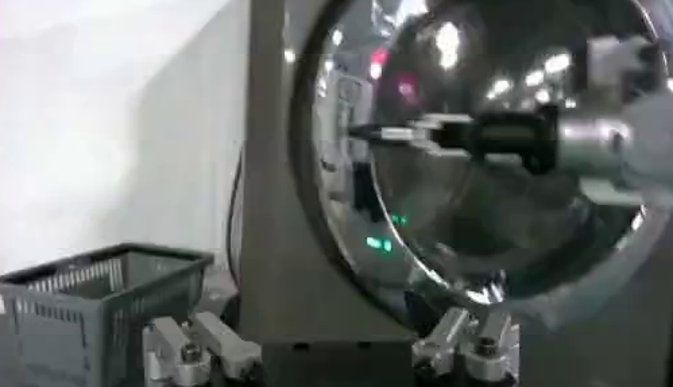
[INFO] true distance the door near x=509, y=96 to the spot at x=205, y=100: 34.6in
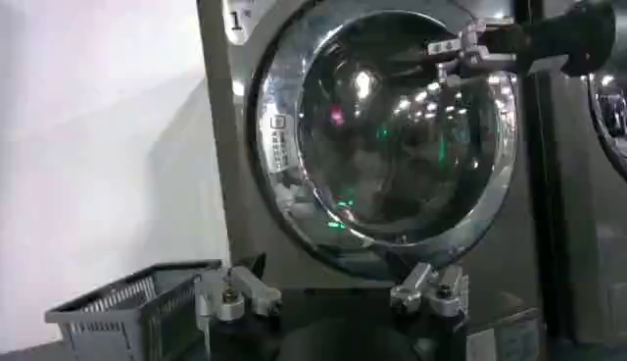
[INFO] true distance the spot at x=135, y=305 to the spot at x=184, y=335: 8.4in
